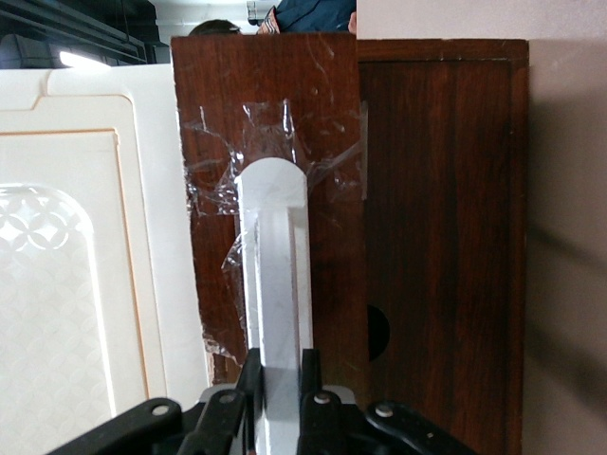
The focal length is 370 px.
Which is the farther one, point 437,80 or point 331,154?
point 437,80

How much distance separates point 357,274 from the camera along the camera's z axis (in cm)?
17.6

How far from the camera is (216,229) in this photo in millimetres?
165

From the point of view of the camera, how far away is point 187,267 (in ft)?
0.776

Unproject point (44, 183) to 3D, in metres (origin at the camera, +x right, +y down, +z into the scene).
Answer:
(-0.163, -0.031, 0.227)

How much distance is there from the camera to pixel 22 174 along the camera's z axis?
22.5cm

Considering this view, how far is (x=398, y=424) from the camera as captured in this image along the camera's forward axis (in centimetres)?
10.1

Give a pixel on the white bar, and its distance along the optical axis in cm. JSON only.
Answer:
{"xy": [280, 379], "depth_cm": 13.5}

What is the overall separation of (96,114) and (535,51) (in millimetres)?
267

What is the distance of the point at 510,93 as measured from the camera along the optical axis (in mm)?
225

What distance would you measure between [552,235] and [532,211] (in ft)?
0.069

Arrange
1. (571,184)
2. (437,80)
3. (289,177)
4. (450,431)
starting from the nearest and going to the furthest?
(289,177), (571,184), (437,80), (450,431)

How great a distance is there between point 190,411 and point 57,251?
173 mm

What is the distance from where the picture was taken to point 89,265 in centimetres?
23.3

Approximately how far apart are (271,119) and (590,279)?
18.2cm

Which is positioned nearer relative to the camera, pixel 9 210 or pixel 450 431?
pixel 9 210

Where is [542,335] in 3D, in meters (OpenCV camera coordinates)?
(0.148, 0.064, 0.230)

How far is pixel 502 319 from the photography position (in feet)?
0.803
